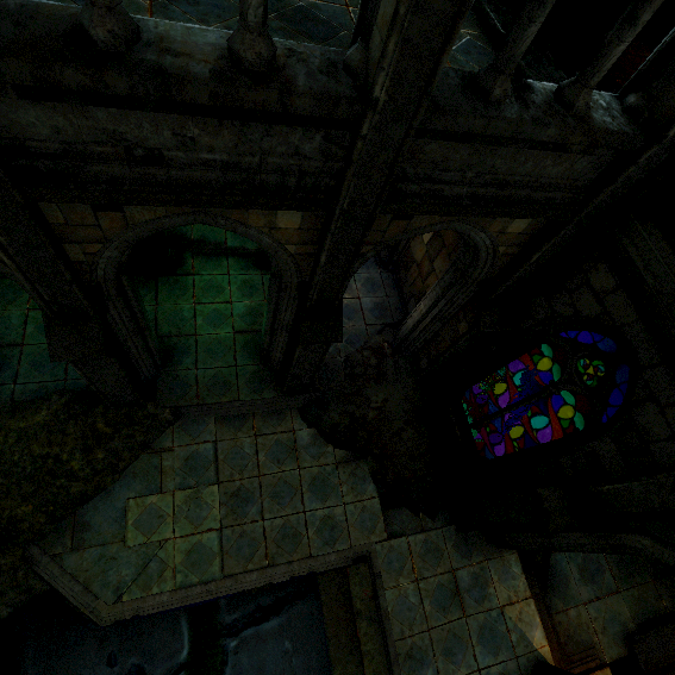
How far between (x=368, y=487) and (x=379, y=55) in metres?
7.35

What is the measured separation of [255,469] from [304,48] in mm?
6854

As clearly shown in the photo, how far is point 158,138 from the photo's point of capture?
3183 mm

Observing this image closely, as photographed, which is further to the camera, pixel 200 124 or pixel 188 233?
pixel 188 233

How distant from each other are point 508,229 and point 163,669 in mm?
8716

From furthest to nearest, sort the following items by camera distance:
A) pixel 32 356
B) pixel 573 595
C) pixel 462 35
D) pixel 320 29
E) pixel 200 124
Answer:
pixel 573 595
pixel 32 356
pixel 462 35
pixel 320 29
pixel 200 124

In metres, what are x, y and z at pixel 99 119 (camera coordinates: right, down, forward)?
(-1.86, -1.70, 2.96)

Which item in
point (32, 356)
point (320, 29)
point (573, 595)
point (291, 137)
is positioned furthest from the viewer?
point (573, 595)

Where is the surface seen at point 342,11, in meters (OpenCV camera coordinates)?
(0.07, -4.89, 5.71)

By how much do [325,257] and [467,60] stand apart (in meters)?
4.21

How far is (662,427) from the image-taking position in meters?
4.59

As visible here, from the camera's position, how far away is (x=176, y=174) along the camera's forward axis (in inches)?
134

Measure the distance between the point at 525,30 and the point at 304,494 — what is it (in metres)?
7.60

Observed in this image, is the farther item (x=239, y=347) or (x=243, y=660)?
(x=239, y=347)

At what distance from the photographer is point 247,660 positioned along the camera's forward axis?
6.50m

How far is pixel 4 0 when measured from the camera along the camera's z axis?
2.61 m

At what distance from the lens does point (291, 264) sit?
204 inches

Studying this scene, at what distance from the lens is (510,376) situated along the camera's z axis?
10235mm

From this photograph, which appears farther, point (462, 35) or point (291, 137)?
point (462, 35)

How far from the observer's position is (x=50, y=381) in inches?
286

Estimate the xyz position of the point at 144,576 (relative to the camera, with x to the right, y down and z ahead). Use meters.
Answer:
(-3.27, 4.05, 6.44)

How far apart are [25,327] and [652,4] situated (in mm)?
10200

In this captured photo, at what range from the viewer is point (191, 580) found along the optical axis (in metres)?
6.53
